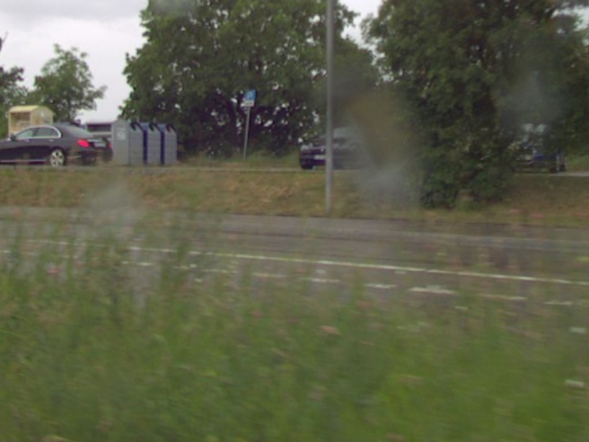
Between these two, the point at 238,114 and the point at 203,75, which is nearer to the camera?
the point at 203,75

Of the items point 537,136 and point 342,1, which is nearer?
point 537,136

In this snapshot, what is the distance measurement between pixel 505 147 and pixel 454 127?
1.31 m

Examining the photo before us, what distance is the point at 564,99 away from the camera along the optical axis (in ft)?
55.9

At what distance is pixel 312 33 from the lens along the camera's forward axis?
139 feet

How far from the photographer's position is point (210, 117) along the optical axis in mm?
42235

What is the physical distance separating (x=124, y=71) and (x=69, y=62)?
9.35 feet

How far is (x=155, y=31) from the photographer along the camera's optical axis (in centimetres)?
3618

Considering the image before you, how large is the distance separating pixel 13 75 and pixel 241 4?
30.8 ft

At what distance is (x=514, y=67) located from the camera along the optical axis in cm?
1723

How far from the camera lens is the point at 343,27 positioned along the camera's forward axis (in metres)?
38.6

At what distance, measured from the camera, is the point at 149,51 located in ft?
131

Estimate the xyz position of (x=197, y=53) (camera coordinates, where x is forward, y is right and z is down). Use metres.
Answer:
(35.41, -3.89, -6.52)

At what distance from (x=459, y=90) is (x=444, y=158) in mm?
1387

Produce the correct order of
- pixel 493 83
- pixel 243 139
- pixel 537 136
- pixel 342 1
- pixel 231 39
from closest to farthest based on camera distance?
pixel 493 83
pixel 537 136
pixel 231 39
pixel 342 1
pixel 243 139

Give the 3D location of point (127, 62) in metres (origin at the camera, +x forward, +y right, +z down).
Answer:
(38.50, -7.36, -6.75)

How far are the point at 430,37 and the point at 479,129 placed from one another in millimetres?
1976

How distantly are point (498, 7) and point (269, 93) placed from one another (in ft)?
65.2

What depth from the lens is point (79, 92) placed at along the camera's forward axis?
40.1 metres

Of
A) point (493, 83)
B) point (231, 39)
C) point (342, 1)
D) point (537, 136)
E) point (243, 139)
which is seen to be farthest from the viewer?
point (243, 139)

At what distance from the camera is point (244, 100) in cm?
3844

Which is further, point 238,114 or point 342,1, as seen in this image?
point 238,114

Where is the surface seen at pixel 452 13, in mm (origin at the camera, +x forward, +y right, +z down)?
(18165, 3141, -4050)
